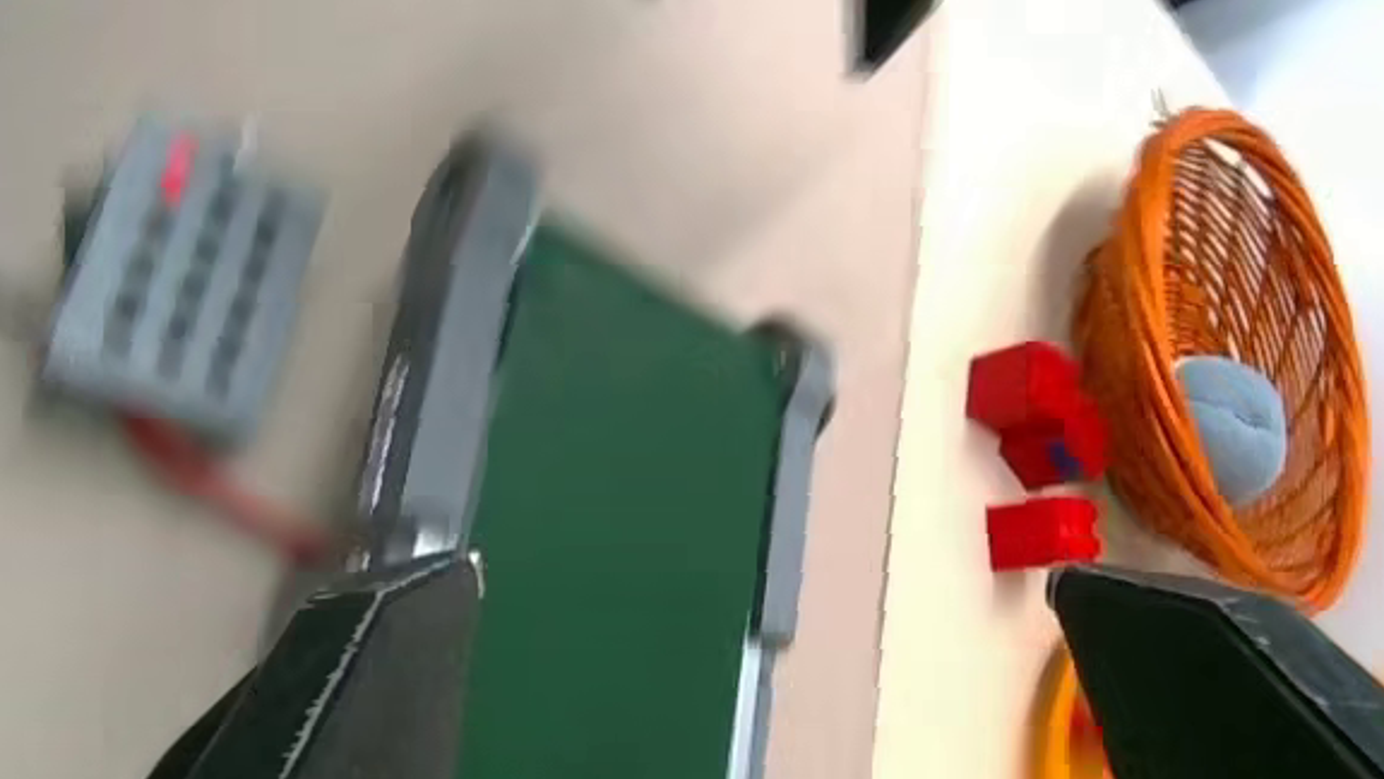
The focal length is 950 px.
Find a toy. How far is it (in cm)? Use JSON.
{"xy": [1046, 532], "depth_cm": 40.8}
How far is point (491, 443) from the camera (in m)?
0.20
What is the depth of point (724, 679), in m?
0.24
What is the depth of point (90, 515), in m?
0.20
